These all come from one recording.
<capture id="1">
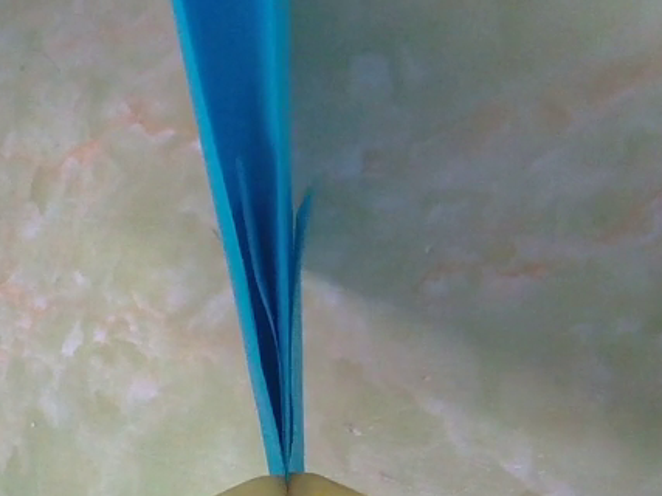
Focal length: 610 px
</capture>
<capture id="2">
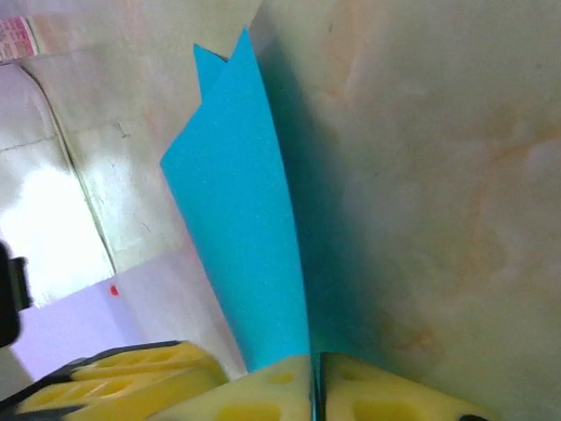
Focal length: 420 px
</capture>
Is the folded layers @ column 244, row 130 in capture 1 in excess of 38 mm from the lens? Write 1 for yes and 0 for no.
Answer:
1
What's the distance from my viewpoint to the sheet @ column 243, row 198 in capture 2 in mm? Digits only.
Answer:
109
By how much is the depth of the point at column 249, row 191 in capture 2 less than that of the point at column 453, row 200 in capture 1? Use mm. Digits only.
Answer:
67
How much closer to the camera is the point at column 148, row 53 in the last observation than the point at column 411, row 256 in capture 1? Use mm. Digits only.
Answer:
37
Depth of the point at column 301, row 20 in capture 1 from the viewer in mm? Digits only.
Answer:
197
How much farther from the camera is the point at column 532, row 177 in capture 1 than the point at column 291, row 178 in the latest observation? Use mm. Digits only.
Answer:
73
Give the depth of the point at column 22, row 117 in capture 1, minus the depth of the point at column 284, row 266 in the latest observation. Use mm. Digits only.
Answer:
145
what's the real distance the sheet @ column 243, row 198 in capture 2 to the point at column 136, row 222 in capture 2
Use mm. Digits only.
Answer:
186
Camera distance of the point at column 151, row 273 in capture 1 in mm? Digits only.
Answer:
212
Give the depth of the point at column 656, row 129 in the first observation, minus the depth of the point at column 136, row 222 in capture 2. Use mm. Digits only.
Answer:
-122
